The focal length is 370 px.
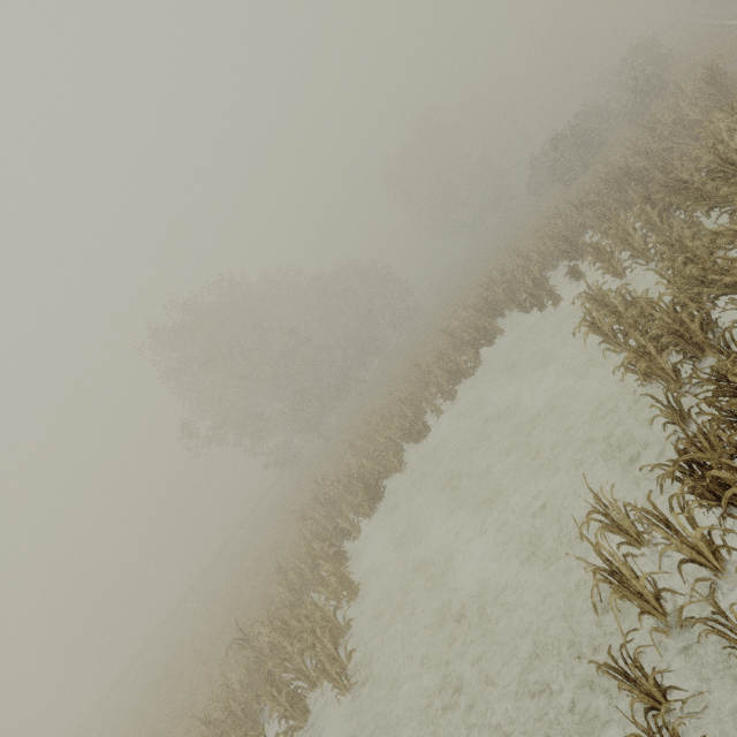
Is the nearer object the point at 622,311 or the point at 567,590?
the point at 567,590

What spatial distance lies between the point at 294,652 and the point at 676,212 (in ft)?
53.7

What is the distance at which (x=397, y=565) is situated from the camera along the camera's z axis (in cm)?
1110

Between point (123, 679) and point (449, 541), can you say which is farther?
point (123, 679)

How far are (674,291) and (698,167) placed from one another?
255 inches

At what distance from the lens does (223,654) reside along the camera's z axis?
47.9 feet

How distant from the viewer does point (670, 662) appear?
4.49 metres

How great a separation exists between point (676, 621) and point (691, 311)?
505 cm

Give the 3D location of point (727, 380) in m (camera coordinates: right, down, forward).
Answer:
(5.12, 0.17, 5.26)

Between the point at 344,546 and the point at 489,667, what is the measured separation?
890 centimetres

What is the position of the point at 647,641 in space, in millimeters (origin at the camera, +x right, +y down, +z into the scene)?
(3656, 3580, 4824)

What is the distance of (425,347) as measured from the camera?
2778 cm

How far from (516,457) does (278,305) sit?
98.3 feet

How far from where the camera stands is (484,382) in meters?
15.6

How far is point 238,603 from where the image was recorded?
18.3 metres

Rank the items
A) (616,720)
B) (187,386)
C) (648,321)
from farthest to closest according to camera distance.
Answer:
(187,386)
(648,321)
(616,720)

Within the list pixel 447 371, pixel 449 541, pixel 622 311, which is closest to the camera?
pixel 622 311

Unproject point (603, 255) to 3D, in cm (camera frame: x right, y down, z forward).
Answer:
(766, -369, 1198)

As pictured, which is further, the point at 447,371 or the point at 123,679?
the point at 123,679

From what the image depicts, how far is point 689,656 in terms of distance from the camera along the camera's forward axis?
439 cm

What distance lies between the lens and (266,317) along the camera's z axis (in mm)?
32312
